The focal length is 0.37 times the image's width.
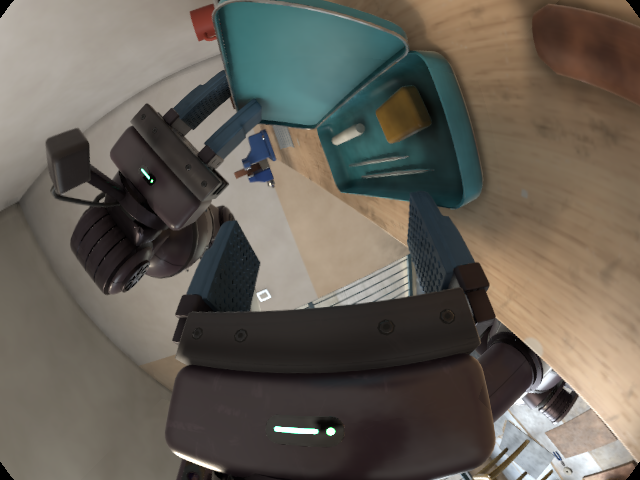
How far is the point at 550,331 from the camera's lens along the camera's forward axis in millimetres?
68

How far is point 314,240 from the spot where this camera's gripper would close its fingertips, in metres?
1.379

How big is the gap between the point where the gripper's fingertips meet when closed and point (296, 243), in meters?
1.354

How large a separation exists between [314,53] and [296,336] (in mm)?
121

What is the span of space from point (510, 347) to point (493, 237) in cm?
49.8

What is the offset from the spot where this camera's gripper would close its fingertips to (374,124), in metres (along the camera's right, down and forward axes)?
(0.037, -0.081, 0.025)

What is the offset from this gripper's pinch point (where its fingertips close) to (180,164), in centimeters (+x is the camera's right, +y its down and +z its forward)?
(-10.4, -5.0, 1.1)

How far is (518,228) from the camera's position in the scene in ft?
0.259

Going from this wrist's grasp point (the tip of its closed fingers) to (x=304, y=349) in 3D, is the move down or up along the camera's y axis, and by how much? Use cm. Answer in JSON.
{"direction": "down", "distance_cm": 3.5}

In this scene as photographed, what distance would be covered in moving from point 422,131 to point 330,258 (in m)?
1.507

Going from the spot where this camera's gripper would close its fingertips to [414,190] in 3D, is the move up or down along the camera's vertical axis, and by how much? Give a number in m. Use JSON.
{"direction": "up", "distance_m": 0.028}

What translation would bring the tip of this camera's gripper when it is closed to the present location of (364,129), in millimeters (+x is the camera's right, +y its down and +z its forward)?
(31, -81, 34)

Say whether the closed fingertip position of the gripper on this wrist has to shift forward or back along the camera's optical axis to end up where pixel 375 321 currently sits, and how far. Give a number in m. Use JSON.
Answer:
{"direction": "back", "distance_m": 0.070}

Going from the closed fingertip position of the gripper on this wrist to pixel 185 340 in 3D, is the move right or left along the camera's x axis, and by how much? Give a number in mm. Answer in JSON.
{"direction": "left", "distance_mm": 50}

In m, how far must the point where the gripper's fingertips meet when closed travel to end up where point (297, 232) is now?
1.324

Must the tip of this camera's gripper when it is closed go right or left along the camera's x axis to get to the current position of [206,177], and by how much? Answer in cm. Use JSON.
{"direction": "left", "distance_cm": 8.4}

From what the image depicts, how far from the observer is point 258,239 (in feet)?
4.532

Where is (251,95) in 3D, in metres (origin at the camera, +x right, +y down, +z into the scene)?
(-0.051, -0.108, 0.148)

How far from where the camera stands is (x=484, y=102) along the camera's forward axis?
0.226ft

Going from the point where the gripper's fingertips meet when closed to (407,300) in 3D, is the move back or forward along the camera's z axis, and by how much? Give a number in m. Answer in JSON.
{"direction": "back", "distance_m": 0.068}
